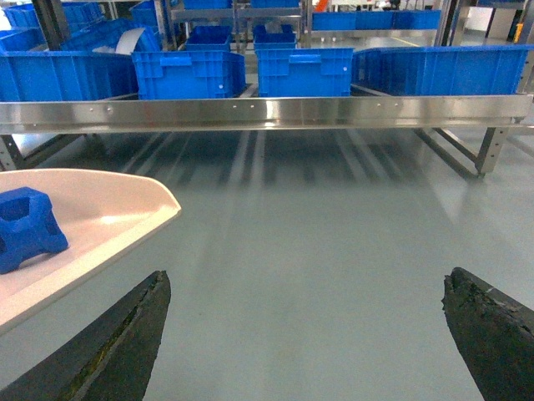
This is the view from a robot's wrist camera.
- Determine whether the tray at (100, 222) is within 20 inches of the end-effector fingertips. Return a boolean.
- true
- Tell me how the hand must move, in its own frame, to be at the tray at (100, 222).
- 6.4 inches to the left, 3.4 inches down, 6.6 inches forward
